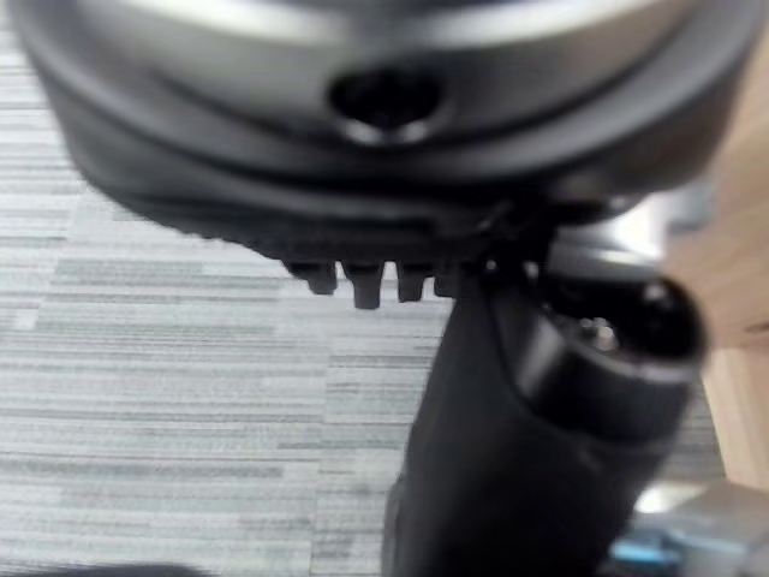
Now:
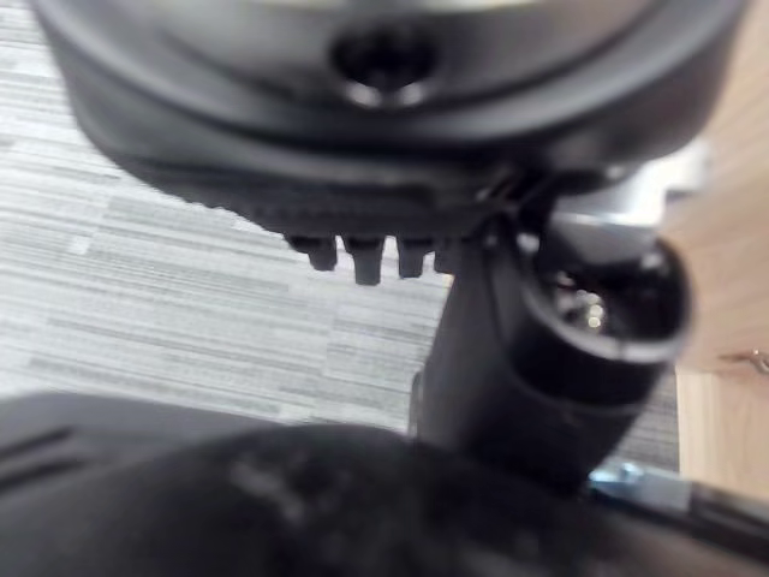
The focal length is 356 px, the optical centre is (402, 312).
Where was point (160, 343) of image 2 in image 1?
[131, 417]
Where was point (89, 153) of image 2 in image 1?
[28, 216]
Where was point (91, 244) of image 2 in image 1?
[40, 316]
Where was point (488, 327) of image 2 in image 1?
on the gripper
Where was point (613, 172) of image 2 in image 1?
moved
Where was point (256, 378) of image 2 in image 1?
[250, 438]
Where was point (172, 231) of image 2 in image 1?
[131, 287]
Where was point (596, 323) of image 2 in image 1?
moved
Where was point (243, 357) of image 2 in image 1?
[231, 417]
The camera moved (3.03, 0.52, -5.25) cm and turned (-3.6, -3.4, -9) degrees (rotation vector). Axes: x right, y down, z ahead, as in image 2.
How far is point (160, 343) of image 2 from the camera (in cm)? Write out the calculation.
Match in image 1: (131, 417)
Lens distortion: small
Corrected for the turn = (131, 417) rotated by (3.6, 3.4, 9) degrees = (155, 350)
Disparity in y = 350 - 343 = 7 px, too small to triangulate
Depth ≈ 59.1 cm
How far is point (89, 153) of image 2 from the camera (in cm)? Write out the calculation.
Match in image 1: (28, 216)
Lens distortion: too large to triangulate
Depth ≈ 68.9 cm
